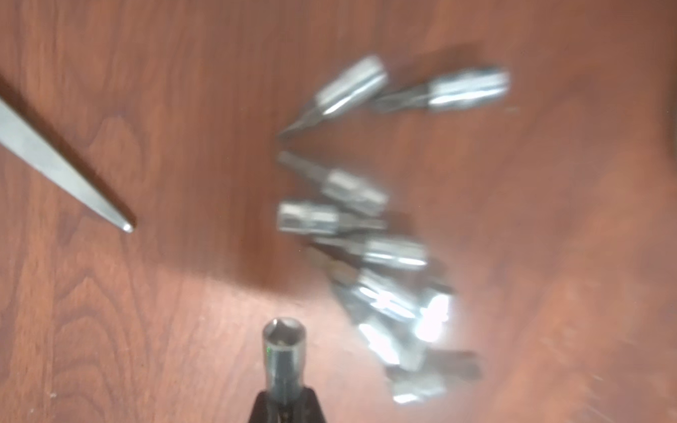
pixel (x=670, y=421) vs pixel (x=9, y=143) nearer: Pixel (x=9, y=143).
